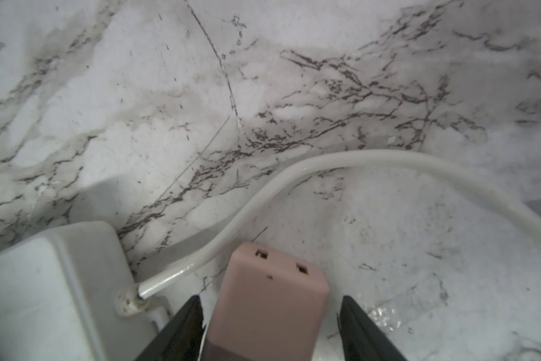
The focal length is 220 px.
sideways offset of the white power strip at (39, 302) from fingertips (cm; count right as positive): -9.0
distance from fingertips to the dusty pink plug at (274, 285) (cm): 2.1
